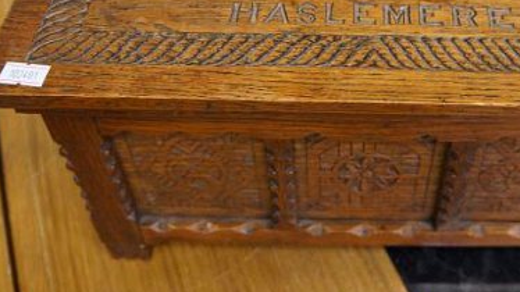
Let me know the depth of the box front panel @ (362, 175). I need it in inches. -> 16.9 inches
From where the camera is, is point (181, 63) the more distant one compared to point (466, 253)? Yes or no? -> no
how far away is the central carved panel @ (367, 178) from the carved oak box @ (363, 66)
I need it in inches. -> 2.8 inches
Are the camera and the central carved panel @ (367, 178) separated by more than 30 inches? Yes or no? -> no
i need the depth for the carved oak box @ (363, 66)
I need it in inches. -> 15.0 inches
How far back from the lens is point (67, 228)? I need it in inches. -> 19.2 inches
Give the depth of point (448, 223) relative to the camera. I need it in inches. -> 17.9 inches
